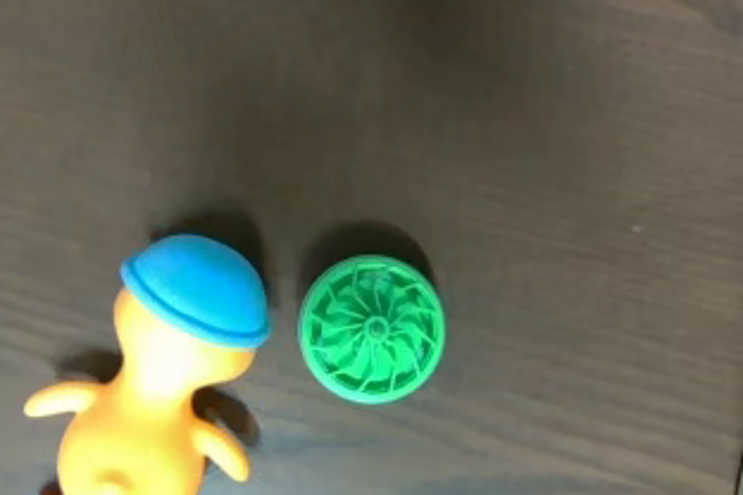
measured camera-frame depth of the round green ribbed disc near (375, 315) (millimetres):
268
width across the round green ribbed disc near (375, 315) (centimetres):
5.1
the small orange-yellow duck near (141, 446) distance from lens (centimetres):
25.3
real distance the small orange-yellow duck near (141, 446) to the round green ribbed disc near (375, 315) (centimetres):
9.0
